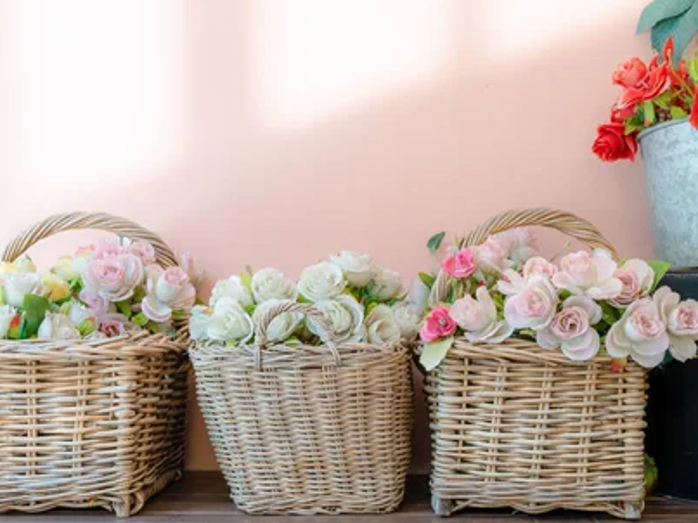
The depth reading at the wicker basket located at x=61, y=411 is 1.42 m.
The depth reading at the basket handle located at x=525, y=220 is 1.55 m.
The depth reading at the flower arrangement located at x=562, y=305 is 1.41 m.
